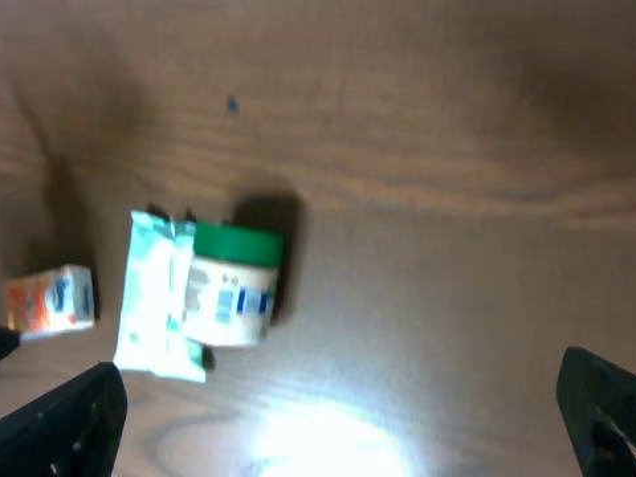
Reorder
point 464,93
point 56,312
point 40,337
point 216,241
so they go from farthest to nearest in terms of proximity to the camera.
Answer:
point 40,337 → point 56,312 → point 464,93 → point 216,241

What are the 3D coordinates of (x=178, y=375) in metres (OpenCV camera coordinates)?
(-0.117, 0.115, 0.365)

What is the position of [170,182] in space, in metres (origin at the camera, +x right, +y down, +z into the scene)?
(-0.131, -0.050, 0.386)

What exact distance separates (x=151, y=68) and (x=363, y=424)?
1.184ft

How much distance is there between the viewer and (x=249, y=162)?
36.8cm

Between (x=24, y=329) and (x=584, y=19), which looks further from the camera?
(x=24, y=329)

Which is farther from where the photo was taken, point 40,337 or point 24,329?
point 40,337

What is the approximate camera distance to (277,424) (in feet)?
1.141

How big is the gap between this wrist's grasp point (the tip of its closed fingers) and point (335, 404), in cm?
26.1

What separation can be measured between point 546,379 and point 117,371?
0.983 ft

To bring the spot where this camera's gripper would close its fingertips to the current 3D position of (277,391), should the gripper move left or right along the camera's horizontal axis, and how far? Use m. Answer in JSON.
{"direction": "left", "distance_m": 0.035}

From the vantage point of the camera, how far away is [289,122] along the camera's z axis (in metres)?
0.361

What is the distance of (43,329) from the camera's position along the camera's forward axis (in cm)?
37.1

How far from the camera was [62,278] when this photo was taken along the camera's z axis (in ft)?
1.211

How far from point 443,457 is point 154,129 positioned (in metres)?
0.364

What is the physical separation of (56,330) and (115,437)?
12.93 inches

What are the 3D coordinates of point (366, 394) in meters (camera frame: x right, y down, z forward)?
(0.038, 0.120, 0.332)

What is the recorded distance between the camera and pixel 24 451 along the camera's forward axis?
0.223ft

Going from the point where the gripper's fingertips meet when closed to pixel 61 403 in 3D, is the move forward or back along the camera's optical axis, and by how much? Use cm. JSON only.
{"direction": "back", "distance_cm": 1.8}

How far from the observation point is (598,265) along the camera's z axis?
0.973 ft

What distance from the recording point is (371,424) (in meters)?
0.329

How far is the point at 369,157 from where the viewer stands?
34.3cm

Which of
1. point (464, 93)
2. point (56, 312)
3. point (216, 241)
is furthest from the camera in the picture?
point (56, 312)

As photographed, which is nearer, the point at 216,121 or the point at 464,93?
the point at 464,93

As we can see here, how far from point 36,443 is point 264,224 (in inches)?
11.59

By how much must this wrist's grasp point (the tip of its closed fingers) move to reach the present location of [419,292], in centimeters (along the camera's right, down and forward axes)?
(7.5, 0.6, 23.2)

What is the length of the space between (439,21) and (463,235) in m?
0.170
